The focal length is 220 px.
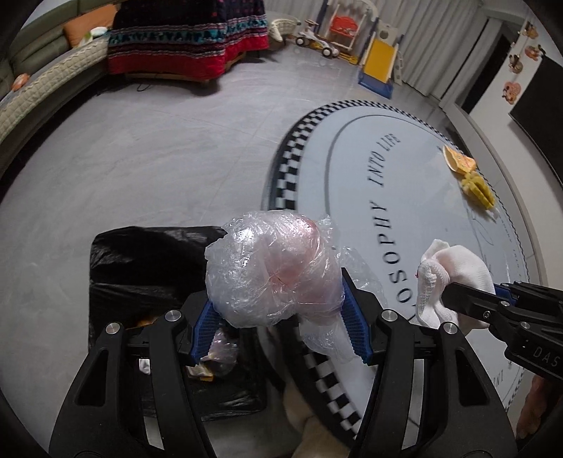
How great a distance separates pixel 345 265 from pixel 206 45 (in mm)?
1213

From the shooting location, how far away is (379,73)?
1884mm

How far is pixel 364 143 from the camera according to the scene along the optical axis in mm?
315

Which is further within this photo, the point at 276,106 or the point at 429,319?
the point at 276,106

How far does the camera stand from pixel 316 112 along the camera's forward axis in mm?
330

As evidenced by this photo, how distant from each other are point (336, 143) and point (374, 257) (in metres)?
0.17

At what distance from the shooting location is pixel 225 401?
0.28 metres

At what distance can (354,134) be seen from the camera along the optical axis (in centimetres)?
32.4

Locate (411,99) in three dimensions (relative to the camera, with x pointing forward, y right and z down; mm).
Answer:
(2105, 1651, -1615)

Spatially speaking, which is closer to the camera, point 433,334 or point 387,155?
point 433,334

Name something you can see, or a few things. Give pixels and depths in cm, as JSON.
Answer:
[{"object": "crumpled plastic wrap", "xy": [271, 271], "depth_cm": 8.6}, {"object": "round mat", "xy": [440, 197], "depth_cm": 30.8}]

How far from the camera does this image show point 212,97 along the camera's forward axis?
1016 mm

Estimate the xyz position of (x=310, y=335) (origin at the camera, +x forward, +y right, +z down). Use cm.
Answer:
(10.9, 1.5, 6.1)

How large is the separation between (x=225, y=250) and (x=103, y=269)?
0.42 meters

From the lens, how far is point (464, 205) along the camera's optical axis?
329 mm

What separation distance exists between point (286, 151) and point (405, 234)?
7.06 inches

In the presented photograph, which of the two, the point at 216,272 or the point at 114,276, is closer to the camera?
the point at 216,272

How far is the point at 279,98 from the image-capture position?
1.15m
